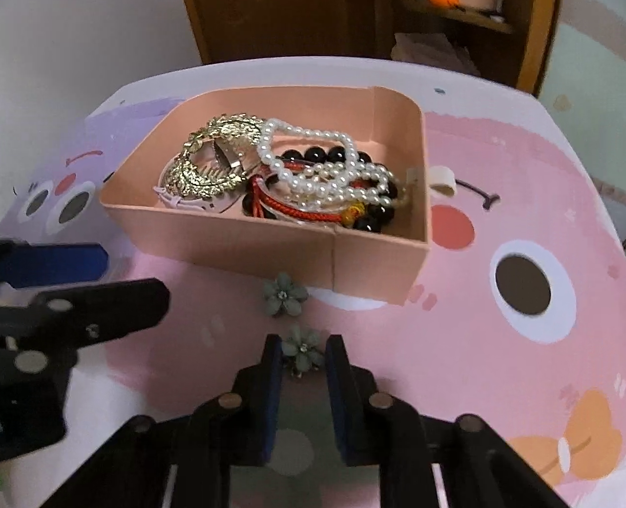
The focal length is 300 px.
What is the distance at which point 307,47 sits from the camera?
1.140 meters

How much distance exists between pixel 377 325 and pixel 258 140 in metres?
0.121

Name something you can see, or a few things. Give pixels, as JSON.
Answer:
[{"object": "red cord", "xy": [296, 213]}]

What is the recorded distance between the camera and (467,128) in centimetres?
23.0

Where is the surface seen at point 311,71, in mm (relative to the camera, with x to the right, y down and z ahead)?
(0, -217, 308)

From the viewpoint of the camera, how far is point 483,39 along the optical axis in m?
0.665

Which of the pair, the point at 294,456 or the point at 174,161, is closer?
the point at 294,456

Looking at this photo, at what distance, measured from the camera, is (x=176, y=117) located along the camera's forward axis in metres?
0.193

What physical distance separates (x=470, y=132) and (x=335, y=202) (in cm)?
16.8

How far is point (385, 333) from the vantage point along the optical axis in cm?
13.4

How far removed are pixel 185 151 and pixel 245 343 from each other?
129 mm

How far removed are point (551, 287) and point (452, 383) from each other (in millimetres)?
92

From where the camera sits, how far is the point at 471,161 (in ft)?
0.667

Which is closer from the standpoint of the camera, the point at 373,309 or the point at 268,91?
the point at 373,309

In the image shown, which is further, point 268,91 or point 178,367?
point 268,91

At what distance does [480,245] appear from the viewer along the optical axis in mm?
159

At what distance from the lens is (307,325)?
13.9 centimetres

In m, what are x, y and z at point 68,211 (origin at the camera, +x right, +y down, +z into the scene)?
(-0.231, -0.043, 0.211)
